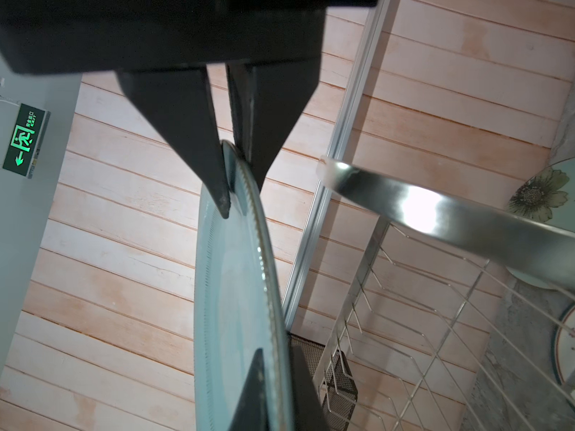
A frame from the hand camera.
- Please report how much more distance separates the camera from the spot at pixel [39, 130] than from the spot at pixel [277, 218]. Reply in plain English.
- By about 70.2cm.
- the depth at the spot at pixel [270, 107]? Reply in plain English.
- That's 7.4cm.
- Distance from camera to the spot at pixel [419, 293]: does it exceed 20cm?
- Yep
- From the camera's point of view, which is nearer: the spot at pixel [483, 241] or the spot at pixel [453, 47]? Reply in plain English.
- It looks like the spot at pixel [483, 241] is nearer.
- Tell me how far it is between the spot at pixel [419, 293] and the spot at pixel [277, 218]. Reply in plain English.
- Roughly 32.0cm in a straight line.
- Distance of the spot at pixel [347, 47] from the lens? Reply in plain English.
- Depth: 49.6cm.
